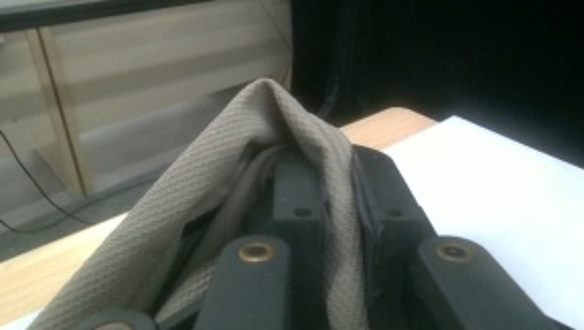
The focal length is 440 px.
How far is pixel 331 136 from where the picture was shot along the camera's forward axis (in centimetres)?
10.1

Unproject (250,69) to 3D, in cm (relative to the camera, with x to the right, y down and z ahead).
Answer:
(-17.0, -38.8, 178.3)

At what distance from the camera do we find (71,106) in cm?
137.2

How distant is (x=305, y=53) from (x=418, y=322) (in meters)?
1.539

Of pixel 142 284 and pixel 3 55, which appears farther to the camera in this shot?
pixel 3 55

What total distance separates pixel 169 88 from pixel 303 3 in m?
0.558

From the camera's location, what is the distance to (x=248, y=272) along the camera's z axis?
6.5 cm

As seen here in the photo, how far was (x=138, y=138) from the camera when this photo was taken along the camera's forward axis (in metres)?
1.864

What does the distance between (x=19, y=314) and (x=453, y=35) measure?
128.0 cm

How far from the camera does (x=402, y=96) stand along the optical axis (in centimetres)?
152.0

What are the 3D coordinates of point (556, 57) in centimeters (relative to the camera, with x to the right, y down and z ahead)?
(65.8, -26.8, 108.9)

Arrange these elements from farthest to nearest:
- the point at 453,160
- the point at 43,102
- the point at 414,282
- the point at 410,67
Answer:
the point at 410,67 > the point at 43,102 > the point at 453,160 > the point at 414,282

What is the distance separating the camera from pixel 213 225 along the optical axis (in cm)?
10.1

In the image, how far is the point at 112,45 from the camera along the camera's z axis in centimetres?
137.3

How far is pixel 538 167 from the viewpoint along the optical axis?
0.544 m

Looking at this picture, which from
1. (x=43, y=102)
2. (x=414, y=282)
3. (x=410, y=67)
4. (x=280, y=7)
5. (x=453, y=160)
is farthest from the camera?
(x=280, y=7)

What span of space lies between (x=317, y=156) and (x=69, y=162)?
60.30 inches

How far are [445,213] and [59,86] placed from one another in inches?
49.37

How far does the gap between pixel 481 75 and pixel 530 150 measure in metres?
0.768

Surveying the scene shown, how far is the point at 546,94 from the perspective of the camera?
113.2 centimetres

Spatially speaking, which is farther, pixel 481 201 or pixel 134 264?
pixel 481 201

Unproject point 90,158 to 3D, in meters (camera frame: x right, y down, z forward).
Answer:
(-0.794, -0.025, 1.719)
